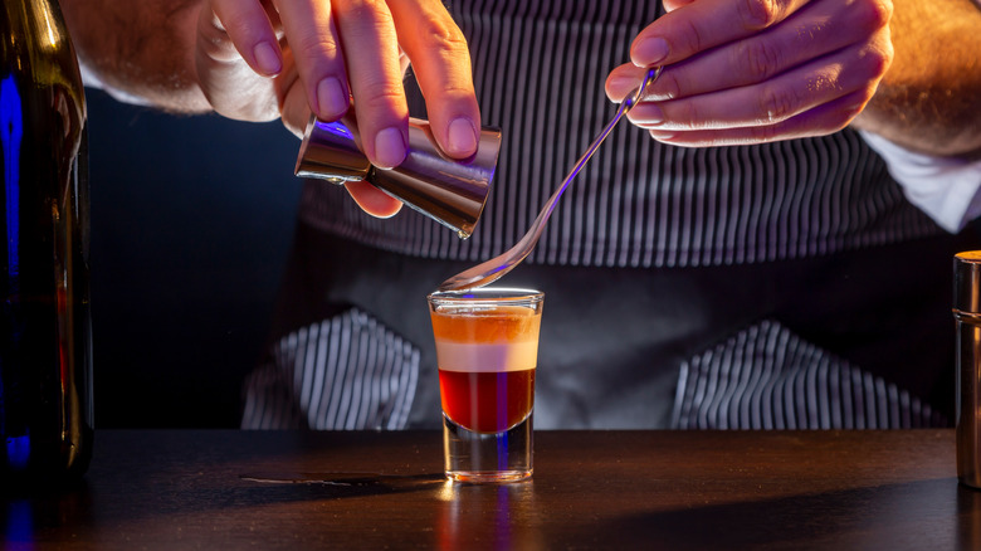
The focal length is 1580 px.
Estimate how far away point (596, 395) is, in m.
0.975
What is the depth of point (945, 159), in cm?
96.5
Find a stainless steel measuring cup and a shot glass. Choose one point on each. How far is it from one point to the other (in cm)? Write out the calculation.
Stainless steel measuring cup: pixel (413, 176), depth ~ 60.4 cm
Shot glass: pixel (488, 381), depth ~ 62.6 cm
Offset across the image ~ 8.5 cm
Depth offset = 62.6 - 60.4 = 2.2 cm
Distance = sqrt(offset across the image**2 + depth offset**2) = sqrt(8.5**2 + 2.2**2) = 8.8 cm
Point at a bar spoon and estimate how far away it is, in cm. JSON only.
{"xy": [537, 225], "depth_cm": 65.4}
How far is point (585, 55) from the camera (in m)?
0.952
